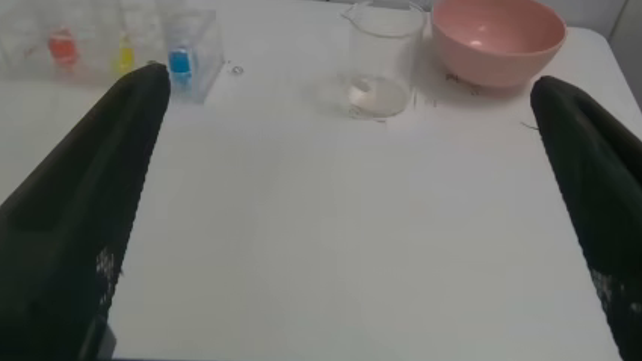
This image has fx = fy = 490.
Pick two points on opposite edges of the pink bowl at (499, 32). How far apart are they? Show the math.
True span ≈ 14.4 cm
Opposite edges: (434, 38), (564, 38)
Span in pixels = 564 − 434 = 130 px
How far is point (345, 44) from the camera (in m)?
0.65
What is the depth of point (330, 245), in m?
0.41
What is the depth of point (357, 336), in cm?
35.5
